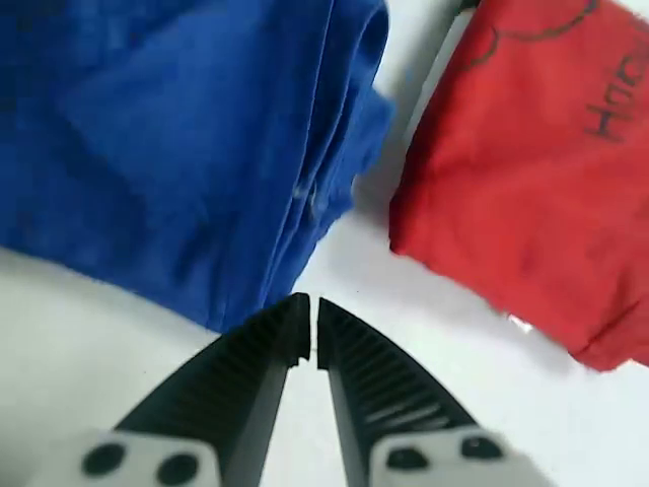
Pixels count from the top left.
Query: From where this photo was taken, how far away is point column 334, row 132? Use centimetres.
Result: 17.8 centimetres
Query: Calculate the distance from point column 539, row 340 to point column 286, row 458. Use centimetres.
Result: 13.7 centimetres
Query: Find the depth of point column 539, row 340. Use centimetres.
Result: 23.3 centimetres
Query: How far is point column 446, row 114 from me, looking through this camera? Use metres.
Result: 0.189 metres
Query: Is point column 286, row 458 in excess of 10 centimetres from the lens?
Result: yes
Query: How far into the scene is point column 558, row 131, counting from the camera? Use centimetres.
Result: 19.0 centimetres
